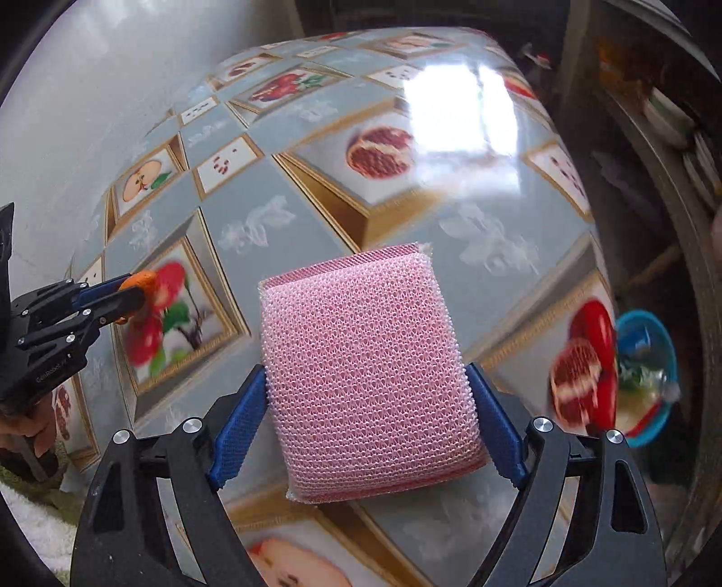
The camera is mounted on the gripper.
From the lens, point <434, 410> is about 9.0 cm away.
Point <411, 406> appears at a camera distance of 9.2 cm.
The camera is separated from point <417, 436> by 8.7 cm.
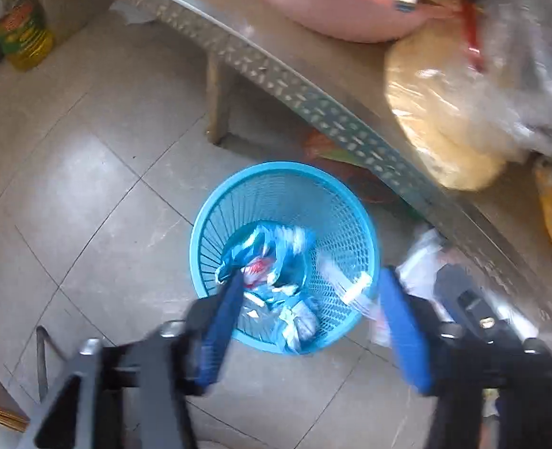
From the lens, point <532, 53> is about 9.9 cm away.
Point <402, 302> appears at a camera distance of 9.3 cm.
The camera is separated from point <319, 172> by 38.5 cm.
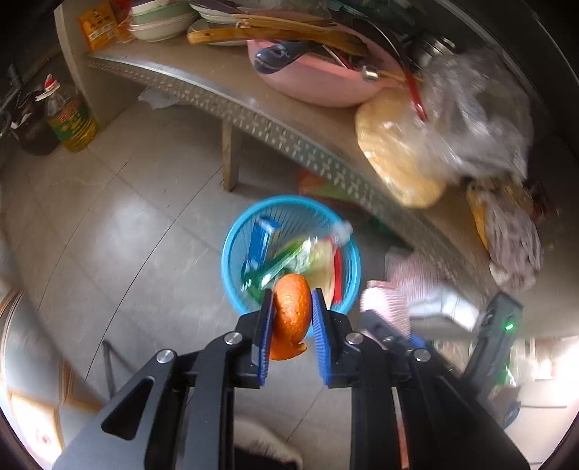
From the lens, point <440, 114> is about 14.7 cm away.
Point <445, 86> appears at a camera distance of 13.0 cm.
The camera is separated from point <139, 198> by 51.3 cm.
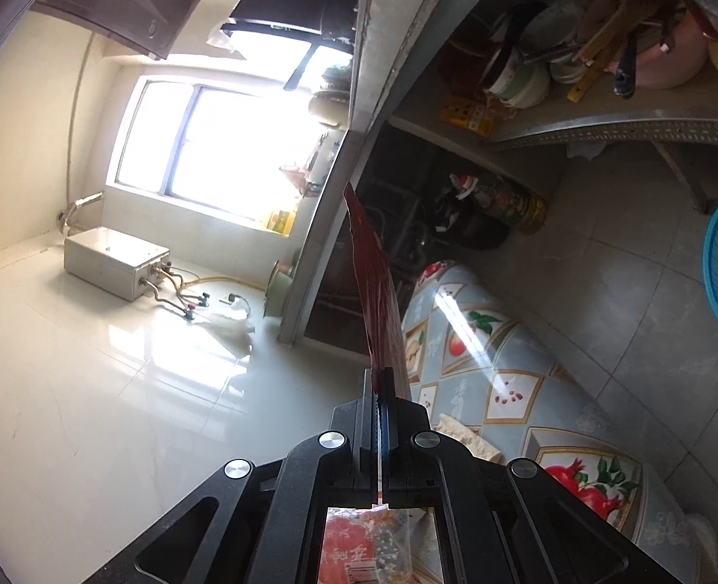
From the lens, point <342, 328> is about 152.5 cm away.
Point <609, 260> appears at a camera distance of 60.7 cm.
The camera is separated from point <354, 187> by 111.1 cm.
